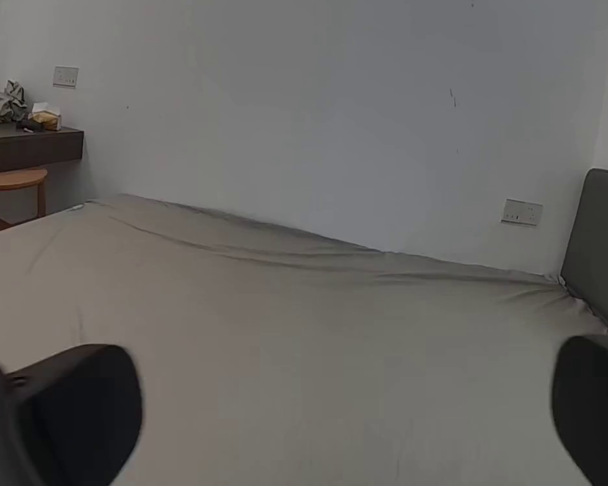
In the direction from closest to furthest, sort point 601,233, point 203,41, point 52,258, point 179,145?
point 52,258, point 601,233, point 203,41, point 179,145

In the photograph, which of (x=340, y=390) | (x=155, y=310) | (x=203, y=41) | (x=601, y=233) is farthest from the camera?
(x=203, y=41)

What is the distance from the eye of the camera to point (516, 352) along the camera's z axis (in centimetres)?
83.8

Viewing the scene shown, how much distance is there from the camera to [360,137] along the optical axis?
4.442 feet

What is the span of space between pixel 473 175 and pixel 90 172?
68.52 inches

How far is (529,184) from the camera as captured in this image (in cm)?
130.2

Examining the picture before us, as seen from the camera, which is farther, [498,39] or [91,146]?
[91,146]

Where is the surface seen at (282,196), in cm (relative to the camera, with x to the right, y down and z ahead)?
(-8.6, -18.4, 147.4)

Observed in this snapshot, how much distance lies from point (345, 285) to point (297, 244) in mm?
322

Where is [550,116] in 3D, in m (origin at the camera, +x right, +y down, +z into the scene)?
(0.997, -0.475, 1.201)

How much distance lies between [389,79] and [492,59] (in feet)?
1.41

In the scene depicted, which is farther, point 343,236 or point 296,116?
point 343,236

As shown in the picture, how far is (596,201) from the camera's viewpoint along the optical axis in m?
1.13

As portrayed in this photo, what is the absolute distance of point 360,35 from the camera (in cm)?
122.9

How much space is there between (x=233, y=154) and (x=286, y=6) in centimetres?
63.4

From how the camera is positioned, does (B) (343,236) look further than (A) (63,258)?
Yes

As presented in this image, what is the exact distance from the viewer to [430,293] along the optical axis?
3.751 ft

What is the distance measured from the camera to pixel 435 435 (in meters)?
0.58

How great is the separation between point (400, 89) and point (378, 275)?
27.52 inches

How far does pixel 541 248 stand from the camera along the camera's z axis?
1.37m

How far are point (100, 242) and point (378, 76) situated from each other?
3.755 feet

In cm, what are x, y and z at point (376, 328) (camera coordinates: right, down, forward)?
(17.8, 22.0, 90.8)

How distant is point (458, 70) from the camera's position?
1.21 m
